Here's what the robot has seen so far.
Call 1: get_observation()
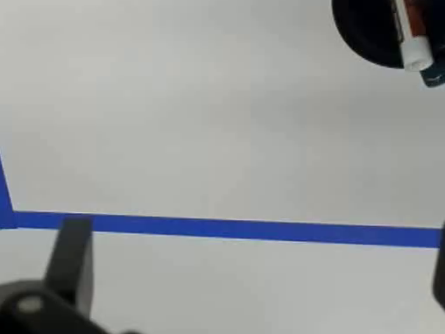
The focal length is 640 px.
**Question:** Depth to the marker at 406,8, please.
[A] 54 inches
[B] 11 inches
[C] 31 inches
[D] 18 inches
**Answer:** [D] 18 inches

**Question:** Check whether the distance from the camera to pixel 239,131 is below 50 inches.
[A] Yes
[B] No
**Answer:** [A] Yes

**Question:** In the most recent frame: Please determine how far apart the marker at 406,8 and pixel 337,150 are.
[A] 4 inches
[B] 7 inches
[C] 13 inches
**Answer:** [B] 7 inches

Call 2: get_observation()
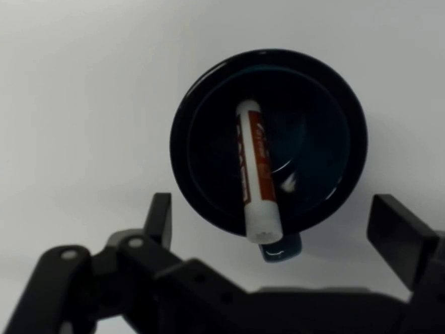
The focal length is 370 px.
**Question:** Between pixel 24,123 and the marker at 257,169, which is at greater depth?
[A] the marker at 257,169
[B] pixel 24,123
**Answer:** [B] pixel 24,123

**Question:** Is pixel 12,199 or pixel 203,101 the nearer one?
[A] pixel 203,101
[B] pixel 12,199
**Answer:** [A] pixel 203,101

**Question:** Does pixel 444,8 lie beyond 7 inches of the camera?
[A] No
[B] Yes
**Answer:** [B] Yes

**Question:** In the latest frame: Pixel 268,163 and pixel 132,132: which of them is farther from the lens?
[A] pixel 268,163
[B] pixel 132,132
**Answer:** [B] pixel 132,132

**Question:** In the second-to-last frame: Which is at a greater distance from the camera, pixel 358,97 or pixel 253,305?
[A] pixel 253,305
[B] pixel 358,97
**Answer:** [A] pixel 253,305

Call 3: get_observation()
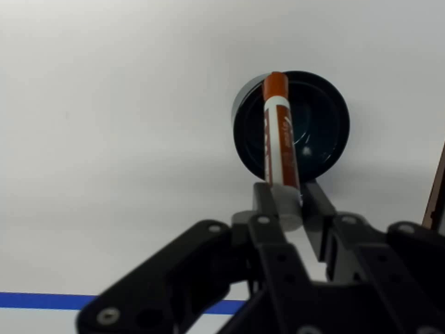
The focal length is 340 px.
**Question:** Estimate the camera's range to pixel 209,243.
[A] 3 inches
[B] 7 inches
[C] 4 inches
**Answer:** [C] 4 inches

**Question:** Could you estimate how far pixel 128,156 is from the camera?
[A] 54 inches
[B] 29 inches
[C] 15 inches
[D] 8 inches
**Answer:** [C] 15 inches

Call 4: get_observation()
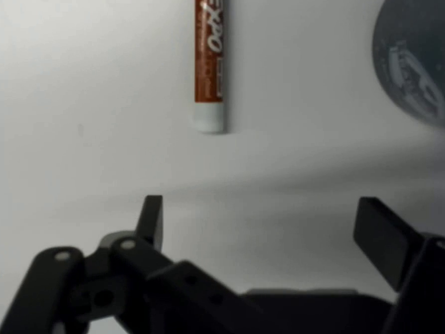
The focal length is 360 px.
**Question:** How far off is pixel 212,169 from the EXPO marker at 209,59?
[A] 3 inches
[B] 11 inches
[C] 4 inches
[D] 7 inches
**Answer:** [A] 3 inches

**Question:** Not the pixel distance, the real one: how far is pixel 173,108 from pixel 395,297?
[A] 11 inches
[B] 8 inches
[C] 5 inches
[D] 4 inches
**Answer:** [B] 8 inches

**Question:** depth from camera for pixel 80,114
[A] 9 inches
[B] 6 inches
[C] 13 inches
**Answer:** [A] 9 inches

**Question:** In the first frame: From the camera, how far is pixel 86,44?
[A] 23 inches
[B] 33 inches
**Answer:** [A] 23 inches

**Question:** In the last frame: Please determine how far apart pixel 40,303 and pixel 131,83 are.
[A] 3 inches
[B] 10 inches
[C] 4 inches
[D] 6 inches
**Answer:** [D] 6 inches

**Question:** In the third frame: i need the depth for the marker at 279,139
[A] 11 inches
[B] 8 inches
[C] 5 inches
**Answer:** [B] 8 inches

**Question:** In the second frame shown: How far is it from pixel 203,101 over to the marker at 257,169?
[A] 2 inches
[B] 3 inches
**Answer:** [A] 2 inches

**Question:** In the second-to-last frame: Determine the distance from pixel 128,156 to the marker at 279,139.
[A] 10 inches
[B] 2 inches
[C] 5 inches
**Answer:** [A] 10 inches

